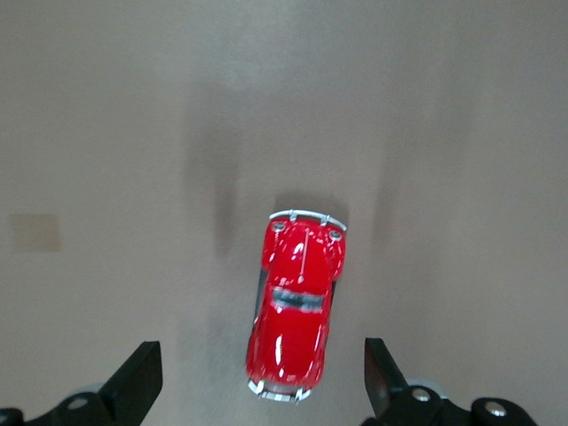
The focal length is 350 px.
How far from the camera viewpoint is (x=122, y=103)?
183 millimetres

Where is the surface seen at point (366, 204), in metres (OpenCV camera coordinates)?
(0.044, -0.007, 0.192)

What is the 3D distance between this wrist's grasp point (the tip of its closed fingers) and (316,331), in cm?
2.6

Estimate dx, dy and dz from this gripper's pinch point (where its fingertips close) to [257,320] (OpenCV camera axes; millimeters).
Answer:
(-5, -8, 15)

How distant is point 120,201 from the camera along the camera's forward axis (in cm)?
19.2

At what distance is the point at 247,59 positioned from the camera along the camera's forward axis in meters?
0.179

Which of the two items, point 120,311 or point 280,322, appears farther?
point 120,311

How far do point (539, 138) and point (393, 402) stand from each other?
0.167m

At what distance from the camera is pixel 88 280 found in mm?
200

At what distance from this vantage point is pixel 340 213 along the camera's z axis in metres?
0.193

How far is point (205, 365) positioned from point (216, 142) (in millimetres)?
133

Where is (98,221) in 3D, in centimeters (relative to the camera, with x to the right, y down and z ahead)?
(-10.7, 0.3, 19.3)

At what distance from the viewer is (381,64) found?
0.180 m

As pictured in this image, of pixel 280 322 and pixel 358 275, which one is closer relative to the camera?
pixel 280 322

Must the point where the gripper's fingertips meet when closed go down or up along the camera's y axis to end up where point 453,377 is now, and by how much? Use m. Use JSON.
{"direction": "down", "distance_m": 0.037}

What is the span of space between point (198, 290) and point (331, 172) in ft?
0.336

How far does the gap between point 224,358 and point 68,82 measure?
178 mm

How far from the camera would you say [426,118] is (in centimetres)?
18.4

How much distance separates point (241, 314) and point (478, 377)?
0.497 ft

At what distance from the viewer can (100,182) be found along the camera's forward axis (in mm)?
190

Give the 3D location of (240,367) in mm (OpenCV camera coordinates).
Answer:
(-28, 92, 209)

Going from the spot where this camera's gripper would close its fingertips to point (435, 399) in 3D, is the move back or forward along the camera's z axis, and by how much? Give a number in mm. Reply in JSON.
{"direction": "back", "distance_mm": 63}

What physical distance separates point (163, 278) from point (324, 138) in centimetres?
12.1

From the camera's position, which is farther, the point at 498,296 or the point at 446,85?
the point at 498,296

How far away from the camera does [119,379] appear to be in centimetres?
11.8
